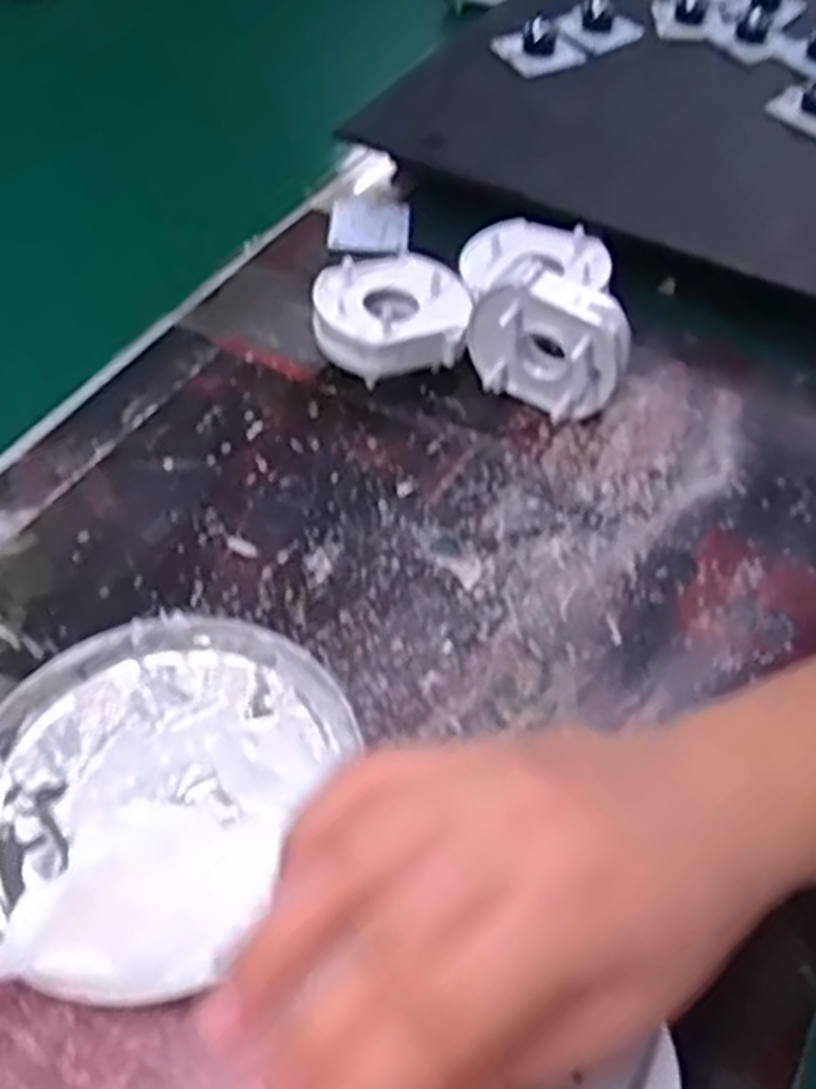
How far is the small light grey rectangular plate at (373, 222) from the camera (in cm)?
54.7
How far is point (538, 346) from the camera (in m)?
0.43
